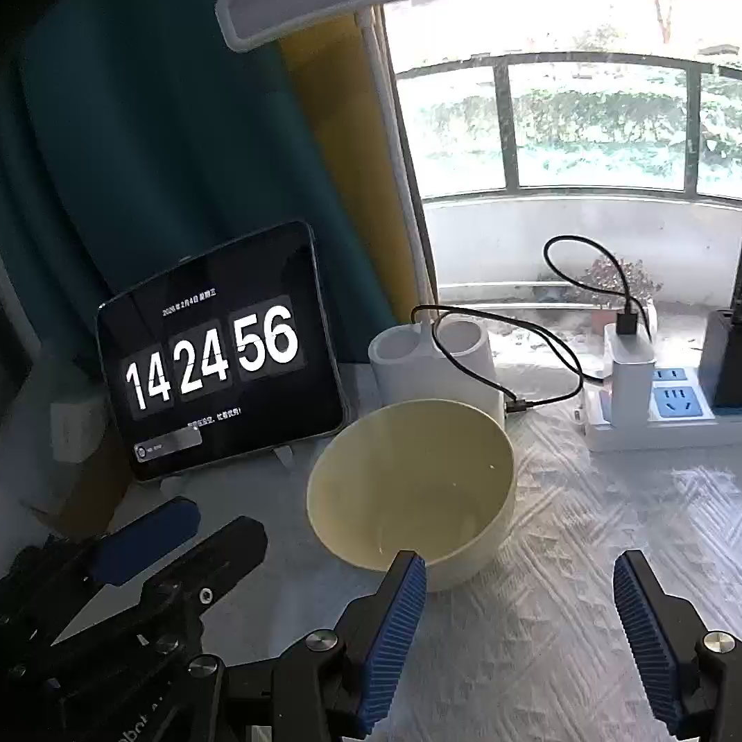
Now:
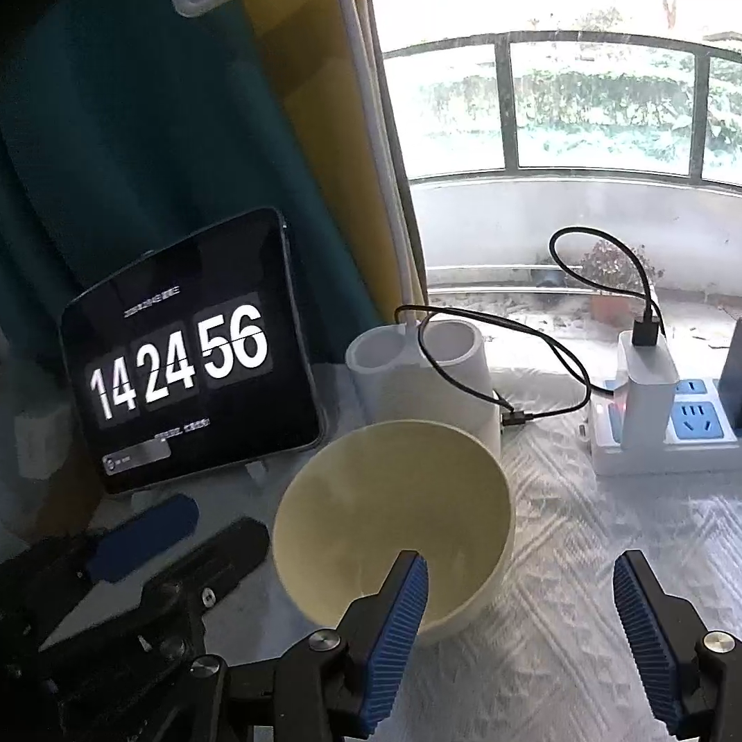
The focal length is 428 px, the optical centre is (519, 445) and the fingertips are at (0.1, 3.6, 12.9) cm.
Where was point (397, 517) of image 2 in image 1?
[414, 486]
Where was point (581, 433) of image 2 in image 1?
[576, 418]
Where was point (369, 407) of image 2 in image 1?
[389, 397]
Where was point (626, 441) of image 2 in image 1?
[615, 419]
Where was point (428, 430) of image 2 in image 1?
[442, 406]
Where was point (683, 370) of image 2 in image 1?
[666, 361]
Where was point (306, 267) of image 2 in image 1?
[331, 277]
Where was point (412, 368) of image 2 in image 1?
[427, 359]
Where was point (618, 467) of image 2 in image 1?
[608, 444]
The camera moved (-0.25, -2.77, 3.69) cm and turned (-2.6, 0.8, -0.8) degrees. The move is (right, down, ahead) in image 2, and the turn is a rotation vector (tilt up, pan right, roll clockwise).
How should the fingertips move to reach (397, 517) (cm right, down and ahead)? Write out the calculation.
Same point in image 1: (414, 486)
Lens distortion: small
Corrected for the turn = (414, 486) rotated by (2.6, -0.8, 0.8) degrees = (408, 465)
Shift in y = 465 - 517 = -52 px
Pixels from centre = 465 - 445 = 20 px
Depth = (focal length * move down - pixels from centre * move ahead) / shift = (428 * (-2.77) - 20 * 3.69) / (-52) = (-1185.56 - 73.8) / (-52) = -1259.36 / (-52) = 24.2 cm
Right of the camera ≈ -7.1 cm
Down from the camera ≈ 4.2 cm
From the fingertips = (right, down, depth) - fingertips = (-7.1, 4.2, 24.2) - (0.1, 3.6, 12.9) = (-7.2, 0.6, 11.3) cm
Is that point where the fingertips would close? no
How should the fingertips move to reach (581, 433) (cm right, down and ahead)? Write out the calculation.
Same point in image 1: (576, 418)
Lens distortion: small
Corrected for the turn = (576, 418) rotated by (2.6, -0.8, 0.8) degrees = (571, 399)
Shift in y = 399 - 433 = -34 px
Pixels from centre = 399 - 445 = -46 px
Depth = (focal length * move down - pixels from centre * move ahead) / shift = (428 * (-2.77) - (-46) * 3.69) / (-34) = (-1185.56 - (-169.74)) / (-34) = -1015.82 / (-34) = 29.9 cm
Right of the camera = (x - centre x) * depth / focal length = (581 - 519) * 29.9 / 428 = 4.3 cm
Down from the camera = (y - centre y) * depth / focal length = (433 - 445) * 29.9 / 428 = -0.8 cm
From the fingertips = (right, down, depth) - fingertips = (4.3, -0.8, 29.9) - (0.1, 3.6, 12.9) = (4.2, -4.4, 17.0) cm
Is that point where the fingertips would close? no
